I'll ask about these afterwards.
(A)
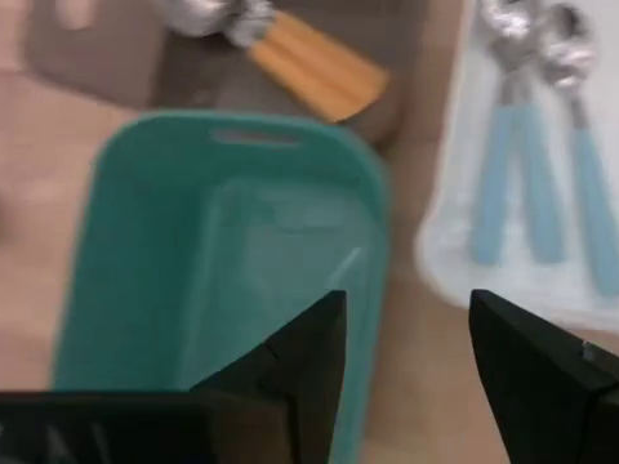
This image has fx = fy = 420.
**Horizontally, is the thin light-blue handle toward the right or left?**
right

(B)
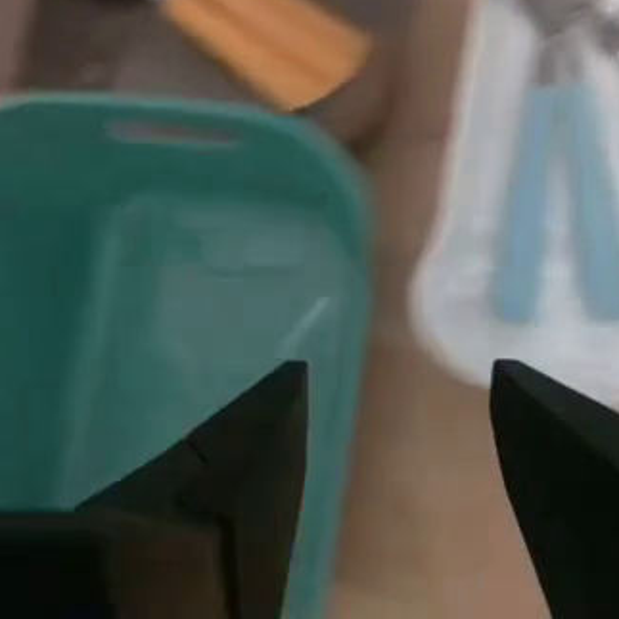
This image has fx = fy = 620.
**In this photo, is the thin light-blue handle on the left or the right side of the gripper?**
right

